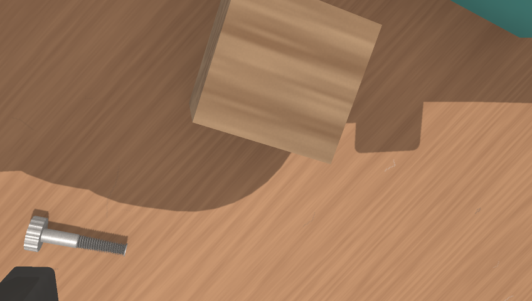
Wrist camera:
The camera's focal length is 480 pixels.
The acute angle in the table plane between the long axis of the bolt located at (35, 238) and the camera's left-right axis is 16 degrees.
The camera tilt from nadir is 17 degrees.
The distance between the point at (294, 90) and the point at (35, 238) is 12 centimetres.
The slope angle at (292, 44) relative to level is 0 degrees.
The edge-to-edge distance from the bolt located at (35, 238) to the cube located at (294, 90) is 7 centimetres.
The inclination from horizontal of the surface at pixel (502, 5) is 90 degrees.
